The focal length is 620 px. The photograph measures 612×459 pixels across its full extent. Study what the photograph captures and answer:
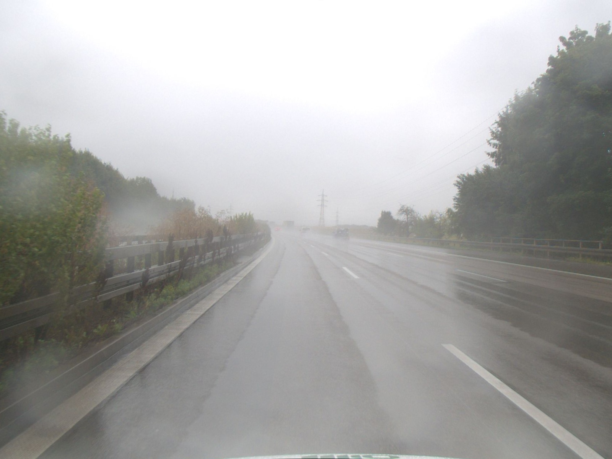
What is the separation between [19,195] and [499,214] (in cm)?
5143

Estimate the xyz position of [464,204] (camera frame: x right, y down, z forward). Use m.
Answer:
(15.50, -2.33, 59.90)

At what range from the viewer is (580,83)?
39.7 m

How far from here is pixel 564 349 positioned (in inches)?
315

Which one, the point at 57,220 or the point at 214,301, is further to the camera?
the point at 214,301

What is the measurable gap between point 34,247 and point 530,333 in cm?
705

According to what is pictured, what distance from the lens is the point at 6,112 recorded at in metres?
5.59

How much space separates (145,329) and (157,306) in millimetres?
1208

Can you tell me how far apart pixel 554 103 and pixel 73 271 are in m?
43.0

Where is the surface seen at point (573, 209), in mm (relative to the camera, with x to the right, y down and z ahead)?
(18656, -1335, 42721)

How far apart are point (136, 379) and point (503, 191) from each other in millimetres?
51973

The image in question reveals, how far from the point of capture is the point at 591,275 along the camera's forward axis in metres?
21.4

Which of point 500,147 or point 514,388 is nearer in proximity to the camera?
point 514,388

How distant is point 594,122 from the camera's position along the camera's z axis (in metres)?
39.1

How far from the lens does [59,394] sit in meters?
5.75

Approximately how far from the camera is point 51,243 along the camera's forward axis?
19.4 ft

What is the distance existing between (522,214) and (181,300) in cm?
4044

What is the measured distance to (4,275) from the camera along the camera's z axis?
5.45 m

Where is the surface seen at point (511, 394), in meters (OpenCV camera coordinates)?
(1.94, 1.49, 5.82)

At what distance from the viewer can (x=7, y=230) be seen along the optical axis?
14.7ft

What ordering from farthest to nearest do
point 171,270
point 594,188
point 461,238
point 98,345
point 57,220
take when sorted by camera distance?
point 461,238, point 594,188, point 171,270, point 98,345, point 57,220

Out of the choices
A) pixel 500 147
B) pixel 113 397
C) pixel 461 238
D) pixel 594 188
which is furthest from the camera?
pixel 500 147

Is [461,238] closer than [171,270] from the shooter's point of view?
No
